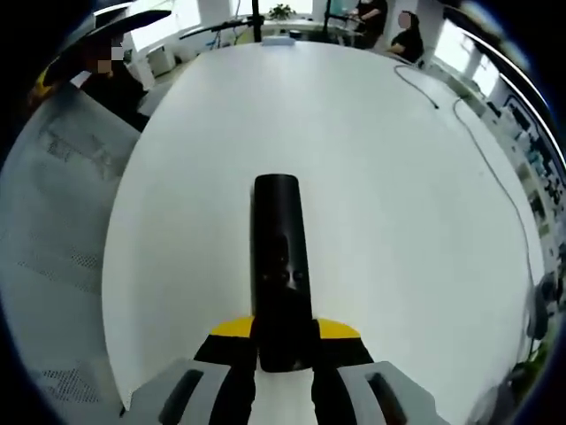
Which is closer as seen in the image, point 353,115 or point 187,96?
point 353,115

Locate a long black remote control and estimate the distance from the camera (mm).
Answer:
(280,266), 119 mm

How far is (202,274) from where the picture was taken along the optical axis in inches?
5.37

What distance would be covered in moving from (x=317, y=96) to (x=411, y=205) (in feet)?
0.687

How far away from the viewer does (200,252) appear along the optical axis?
0.143 meters

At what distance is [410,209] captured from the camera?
0.159 metres

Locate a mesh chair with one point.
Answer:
[54,221]

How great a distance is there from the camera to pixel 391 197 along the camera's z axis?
163 millimetres

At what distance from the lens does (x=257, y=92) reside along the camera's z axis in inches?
9.27

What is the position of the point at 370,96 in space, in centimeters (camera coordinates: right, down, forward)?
(15.7, -23.5, 24.5)

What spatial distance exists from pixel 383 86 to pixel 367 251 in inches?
14.96

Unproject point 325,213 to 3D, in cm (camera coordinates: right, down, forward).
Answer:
(3.6, -1.2, 15.6)

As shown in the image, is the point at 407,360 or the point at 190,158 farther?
the point at 190,158

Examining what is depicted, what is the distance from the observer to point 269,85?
0.807 feet

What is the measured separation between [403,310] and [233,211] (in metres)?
0.170

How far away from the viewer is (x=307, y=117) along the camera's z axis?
0.207 m

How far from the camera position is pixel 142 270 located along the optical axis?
0.135 m

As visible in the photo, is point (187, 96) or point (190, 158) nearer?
point (190, 158)

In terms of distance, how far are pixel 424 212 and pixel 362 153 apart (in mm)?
95
